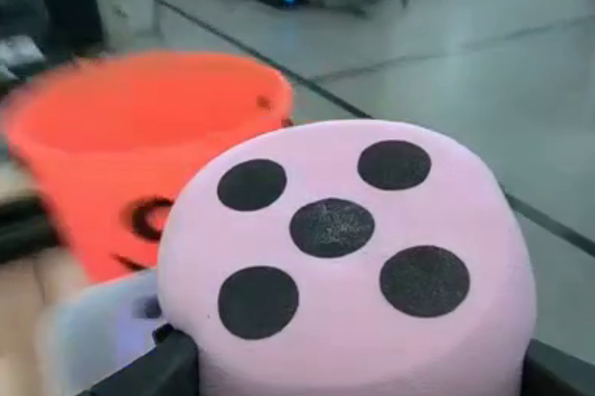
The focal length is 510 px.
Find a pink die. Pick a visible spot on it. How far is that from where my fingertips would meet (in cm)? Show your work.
Where the fingertips would meet: pixel (356, 351), depth ~ 10.9 cm
Pink die: pixel (345, 278), depth ~ 9.5 cm
Ahead = object depth - fingertip depth = 9.5 - 10.9 = -1.4 cm
Right of the fingertips ~ -0.3 cm
Down from the fingertips ~ -1.6 cm
Distance = sqrt(ahead**2 + right**2 + down**2) = sqrt((-1.4)**2 + (-0.3)**2 + (-1.6)**2) = 2.1 cm
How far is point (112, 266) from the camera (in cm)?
30.7
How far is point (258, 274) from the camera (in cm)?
9.9
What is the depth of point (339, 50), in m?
3.353
